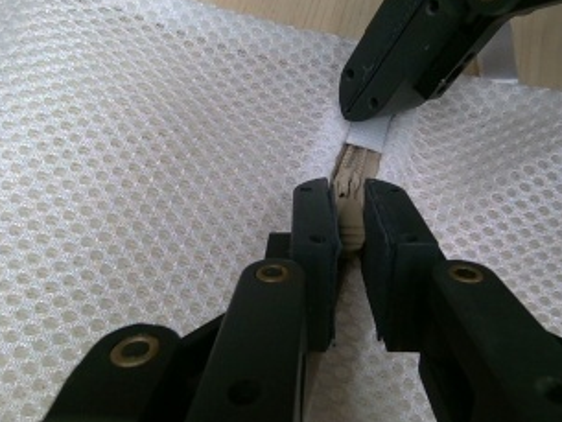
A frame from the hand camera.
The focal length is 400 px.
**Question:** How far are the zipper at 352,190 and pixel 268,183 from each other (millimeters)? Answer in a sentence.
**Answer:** From the zipper at 352,190 to pixel 268,183 it is 25mm.

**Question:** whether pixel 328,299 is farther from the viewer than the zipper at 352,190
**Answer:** No

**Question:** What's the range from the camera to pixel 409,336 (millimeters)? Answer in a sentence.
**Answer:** The image puts pixel 409,336 at a depth of 67mm.

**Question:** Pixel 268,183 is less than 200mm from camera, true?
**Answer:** Yes

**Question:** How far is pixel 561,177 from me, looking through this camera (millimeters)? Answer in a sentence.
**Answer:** The distance from the camera to pixel 561,177 is 113mm.

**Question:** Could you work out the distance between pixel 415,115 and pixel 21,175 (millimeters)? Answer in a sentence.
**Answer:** Taking depth into account, pixel 415,115 and pixel 21,175 are 114mm apart.

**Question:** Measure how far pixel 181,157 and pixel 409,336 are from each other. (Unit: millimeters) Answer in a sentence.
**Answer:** The distance from pixel 181,157 to pixel 409,336 is 81mm.

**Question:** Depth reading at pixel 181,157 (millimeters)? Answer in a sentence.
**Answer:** Relative to the camera, pixel 181,157 sits at a depth of 118mm.

